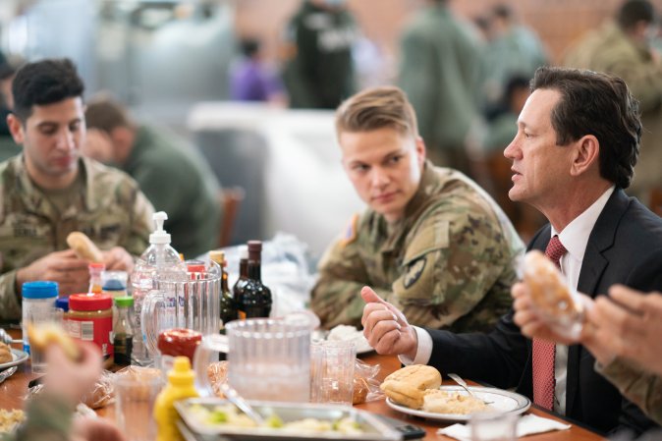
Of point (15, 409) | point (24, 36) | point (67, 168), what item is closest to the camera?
point (15, 409)

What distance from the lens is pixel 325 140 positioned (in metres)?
6.71

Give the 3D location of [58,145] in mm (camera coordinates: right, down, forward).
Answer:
(-922, -252, 3213)

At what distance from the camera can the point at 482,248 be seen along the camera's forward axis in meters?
2.83

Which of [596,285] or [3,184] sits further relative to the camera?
[3,184]

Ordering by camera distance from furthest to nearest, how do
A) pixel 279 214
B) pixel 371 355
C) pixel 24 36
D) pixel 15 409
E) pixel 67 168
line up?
1. pixel 24 36
2. pixel 279 214
3. pixel 67 168
4. pixel 371 355
5. pixel 15 409

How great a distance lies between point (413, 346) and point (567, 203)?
517 mm

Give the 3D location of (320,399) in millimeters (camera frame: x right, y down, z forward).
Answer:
(-23, 399, 2121)

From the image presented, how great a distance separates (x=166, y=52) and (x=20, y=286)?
5.42 m

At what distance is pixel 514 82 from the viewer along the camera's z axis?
838 cm

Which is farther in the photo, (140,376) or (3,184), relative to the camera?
(3,184)

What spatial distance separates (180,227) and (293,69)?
3052mm

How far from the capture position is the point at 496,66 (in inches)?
368

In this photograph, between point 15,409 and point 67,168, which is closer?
point 15,409

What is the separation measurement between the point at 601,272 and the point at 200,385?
97 centimetres

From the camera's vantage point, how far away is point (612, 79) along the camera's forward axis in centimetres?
229

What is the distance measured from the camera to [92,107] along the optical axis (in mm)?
4895

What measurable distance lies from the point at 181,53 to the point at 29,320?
597 centimetres

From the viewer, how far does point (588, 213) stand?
229 centimetres

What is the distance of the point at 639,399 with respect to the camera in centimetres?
182

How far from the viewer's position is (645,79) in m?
5.91

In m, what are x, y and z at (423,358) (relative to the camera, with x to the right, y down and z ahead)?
(0.23, 0.35, 2.40)

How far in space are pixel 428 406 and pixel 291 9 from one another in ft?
43.2
